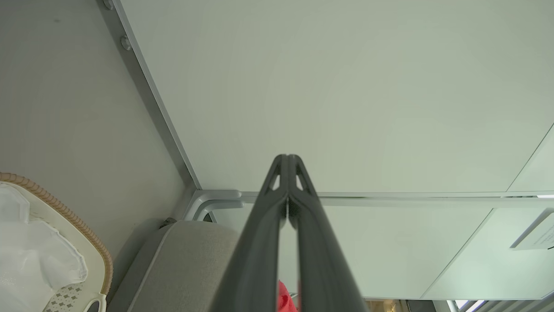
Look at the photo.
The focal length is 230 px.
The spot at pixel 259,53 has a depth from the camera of 54.4 cm.
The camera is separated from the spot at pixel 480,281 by 108.5 cm.
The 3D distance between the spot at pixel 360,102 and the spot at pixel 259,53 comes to 29.6 cm.
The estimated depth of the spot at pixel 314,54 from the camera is 53.2 cm.
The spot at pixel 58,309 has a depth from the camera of 37.4 cm.
